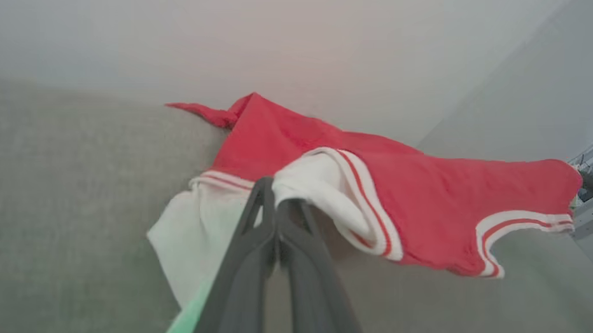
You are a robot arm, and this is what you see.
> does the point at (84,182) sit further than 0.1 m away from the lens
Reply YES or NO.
YES
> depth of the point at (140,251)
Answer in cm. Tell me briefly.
In camera coordinates, the point at (140,251) has a depth of 18.0 cm.
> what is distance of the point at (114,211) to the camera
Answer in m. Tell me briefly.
The distance between the lens and the point at (114,211) is 0.189 m.
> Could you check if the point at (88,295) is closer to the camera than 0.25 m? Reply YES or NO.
YES
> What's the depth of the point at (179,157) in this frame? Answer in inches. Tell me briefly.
Looking through the camera, the point at (179,157) is about 9.6 in away.
